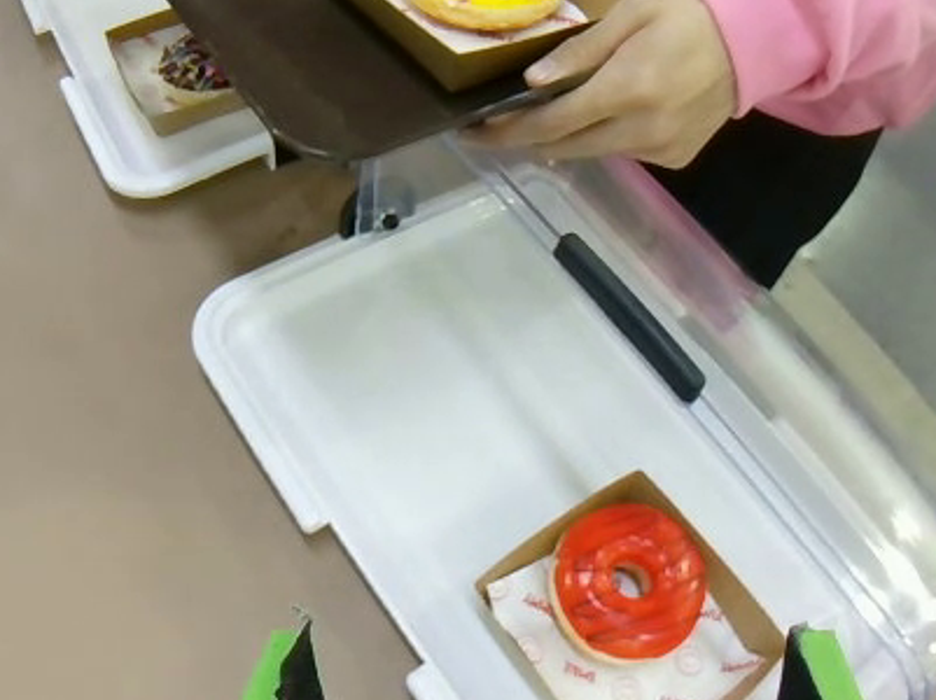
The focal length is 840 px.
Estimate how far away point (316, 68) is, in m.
0.383
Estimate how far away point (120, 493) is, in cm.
47.5
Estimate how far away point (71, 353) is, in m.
0.512
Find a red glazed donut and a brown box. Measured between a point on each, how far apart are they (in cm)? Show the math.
Red glazed donut: pixel (629, 537), depth ≈ 48.0 cm
Brown box: pixel (752, 624), depth ≈ 48.4 cm
Gap across the image ≈ 9.4 cm
Depth gap = 48.4 - 48.0 = 0.4 cm
Straight-line distance = √(gap across the image² + depth gap²) = √(9.4² + 0.4²) = 9.4 cm
